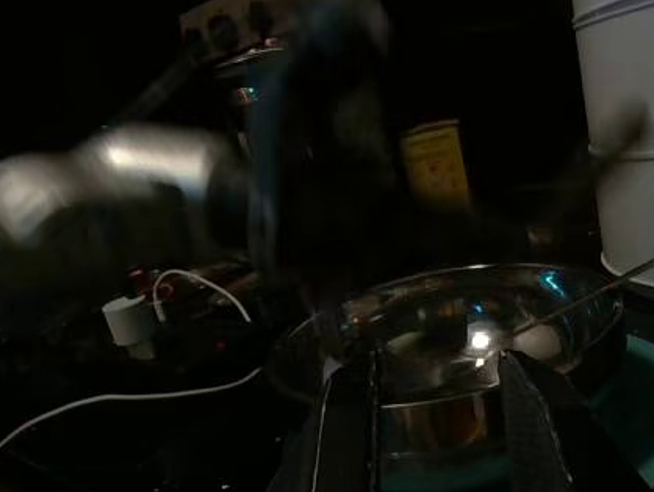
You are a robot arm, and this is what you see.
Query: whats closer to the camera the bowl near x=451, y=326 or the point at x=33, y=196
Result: point at x=33, y=196
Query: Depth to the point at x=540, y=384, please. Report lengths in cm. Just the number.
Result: 8.9
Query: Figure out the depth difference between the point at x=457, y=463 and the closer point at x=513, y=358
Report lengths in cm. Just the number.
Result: 12.8
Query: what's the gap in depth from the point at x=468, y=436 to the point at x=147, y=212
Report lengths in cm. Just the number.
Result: 6.2
